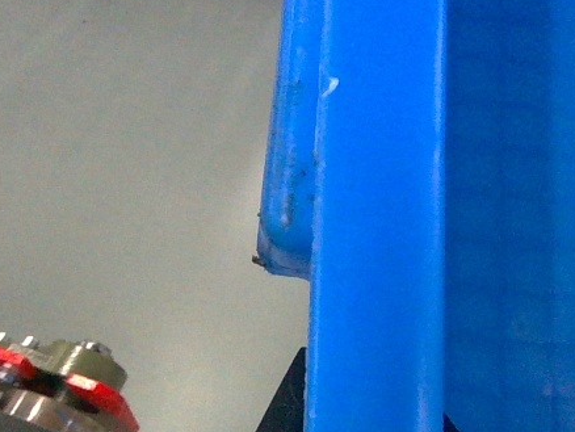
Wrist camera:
Q: depth from camera for the surface at [313, 217]
(in m) A rough figure will do.
A: 0.07 m
Q: depth from camera for the surface at [378, 306]
(in m) A rough figure will do.
A: 0.06 m
Q: depth from camera for the surface at [511, 82]
(in m) A rough figure will do.
A: 0.23 m
Q: depth from camera for the surface at [462, 384]
(in m) A rough figure will do.
A: 0.21 m
Q: depth from camera for the surface at [410, 143]
(in m) A rough figure will do.
A: 0.07 m
